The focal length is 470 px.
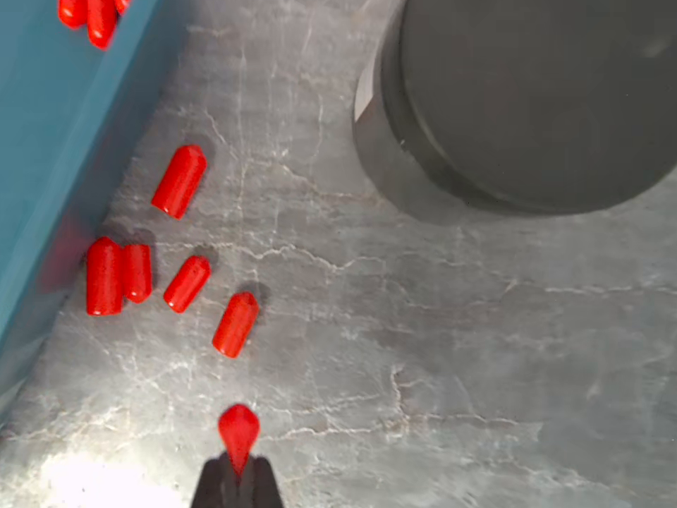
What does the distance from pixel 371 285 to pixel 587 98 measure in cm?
7.9

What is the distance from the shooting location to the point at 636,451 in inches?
7.21

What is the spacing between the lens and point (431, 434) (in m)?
0.172

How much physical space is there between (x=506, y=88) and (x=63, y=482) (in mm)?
171

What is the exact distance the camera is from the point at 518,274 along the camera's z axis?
177 millimetres

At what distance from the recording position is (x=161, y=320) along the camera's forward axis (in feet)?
0.511

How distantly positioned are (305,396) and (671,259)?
12.7cm

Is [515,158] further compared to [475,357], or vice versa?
[475,357]

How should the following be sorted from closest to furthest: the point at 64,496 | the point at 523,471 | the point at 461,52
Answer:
the point at 461,52, the point at 64,496, the point at 523,471

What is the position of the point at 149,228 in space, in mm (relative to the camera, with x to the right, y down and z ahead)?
(-65, -8, 155)

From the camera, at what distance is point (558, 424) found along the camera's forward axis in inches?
7.04

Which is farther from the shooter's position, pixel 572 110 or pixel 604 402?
pixel 604 402

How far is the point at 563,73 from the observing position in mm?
115

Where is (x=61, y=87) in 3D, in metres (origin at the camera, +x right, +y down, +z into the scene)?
(-0.097, -0.055, 0.147)

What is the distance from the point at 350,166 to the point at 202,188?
0.169ft

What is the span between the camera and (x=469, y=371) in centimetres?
17.4

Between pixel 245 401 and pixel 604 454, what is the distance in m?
0.116

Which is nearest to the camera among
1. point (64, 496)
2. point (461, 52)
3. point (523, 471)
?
point (461, 52)

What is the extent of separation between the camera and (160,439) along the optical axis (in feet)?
0.511

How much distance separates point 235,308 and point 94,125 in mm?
77

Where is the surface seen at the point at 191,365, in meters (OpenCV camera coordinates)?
(-0.051, 0.035, 0.157)

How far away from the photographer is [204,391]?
0.158 m
